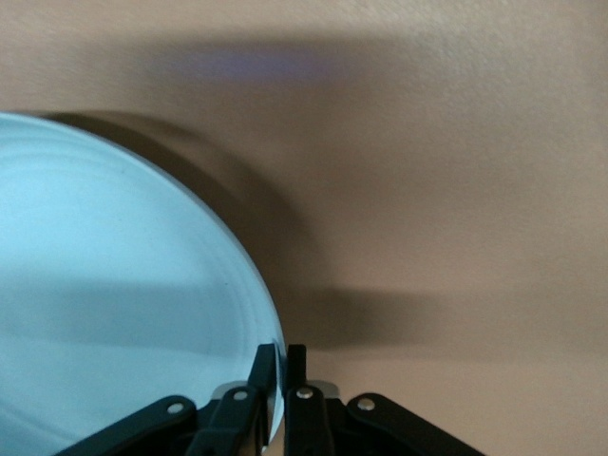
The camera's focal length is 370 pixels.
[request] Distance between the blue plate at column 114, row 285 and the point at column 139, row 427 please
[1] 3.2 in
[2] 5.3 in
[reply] 1
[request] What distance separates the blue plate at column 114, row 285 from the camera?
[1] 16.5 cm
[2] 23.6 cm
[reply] 1
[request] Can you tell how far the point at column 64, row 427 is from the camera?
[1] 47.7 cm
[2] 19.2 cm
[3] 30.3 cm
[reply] 2
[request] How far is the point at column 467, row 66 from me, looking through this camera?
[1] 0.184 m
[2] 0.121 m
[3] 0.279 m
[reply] 2
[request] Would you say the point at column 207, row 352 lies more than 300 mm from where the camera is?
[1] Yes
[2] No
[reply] 2
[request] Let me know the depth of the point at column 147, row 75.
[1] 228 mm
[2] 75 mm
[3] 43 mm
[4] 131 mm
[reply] 4
